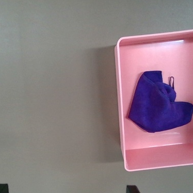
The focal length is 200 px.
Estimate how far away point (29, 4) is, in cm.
48.7
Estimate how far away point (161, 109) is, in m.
0.521
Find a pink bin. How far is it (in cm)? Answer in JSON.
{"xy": [123, 147], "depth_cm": 49.6}
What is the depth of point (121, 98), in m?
0.459
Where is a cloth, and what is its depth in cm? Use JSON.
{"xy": [159, 103], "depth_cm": 52.1}
